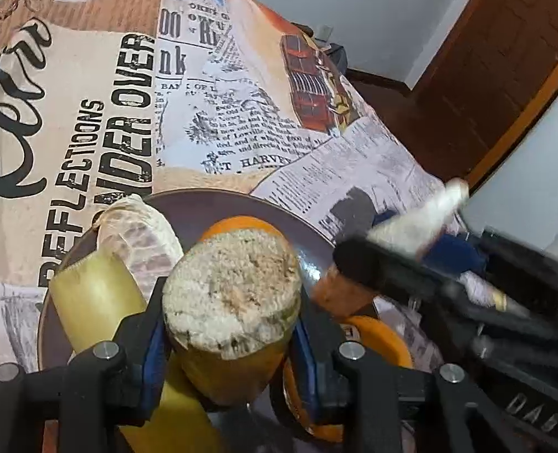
camera proximity the point at (461, 37) vs the point at (157, 8):
point at (157, 8)
camera proximity the point at (254, 238) vs the point at (82, 43):
point at (254, 238)
camera proximity the point at (187, 108) vs the point at (348, 130):
point at (187, 108)
